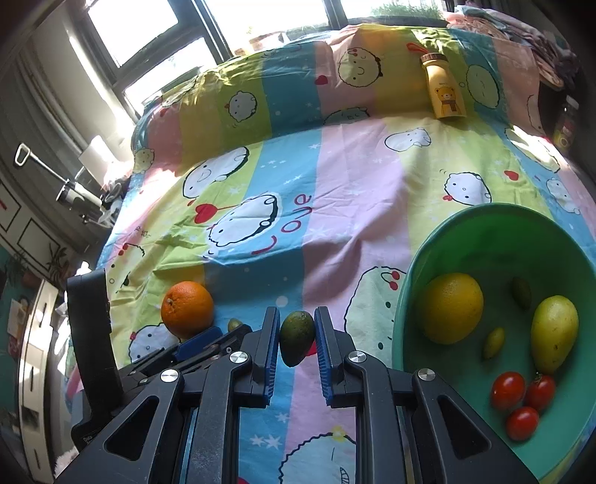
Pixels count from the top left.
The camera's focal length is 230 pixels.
Prompt: Estimate the camera's range to point (213, 338).
Response: 21.0 cm

Prompt: What's the depth to point (226, 223)?
Response: 30.0 cm

Prompt: Which sits in front relative to the camera, point (466, 185) or point (424, 324)?
Response: point (424, 324)

